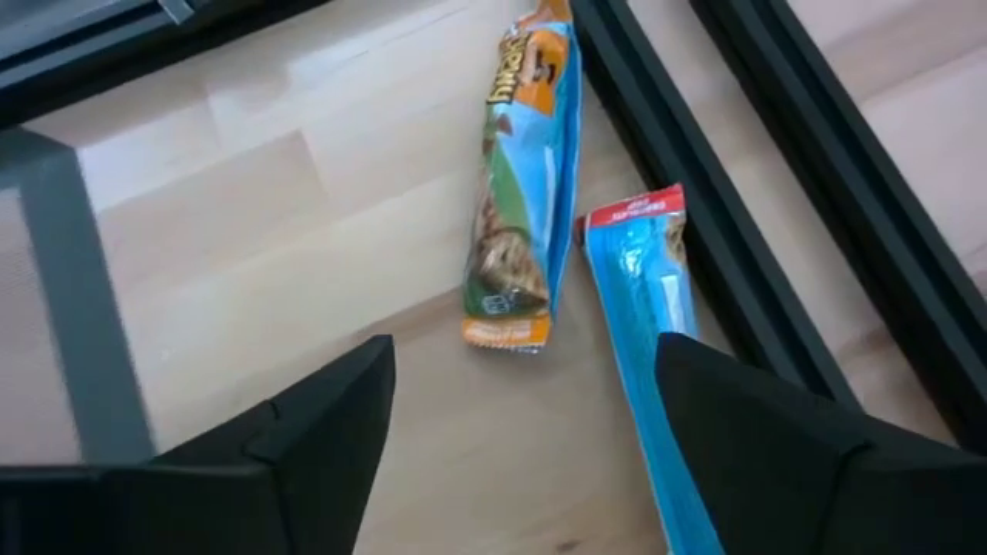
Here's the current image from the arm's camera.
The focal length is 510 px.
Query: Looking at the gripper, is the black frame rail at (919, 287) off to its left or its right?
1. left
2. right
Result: 2. right
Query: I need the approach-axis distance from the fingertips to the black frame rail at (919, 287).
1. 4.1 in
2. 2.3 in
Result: 2. 2.3 in
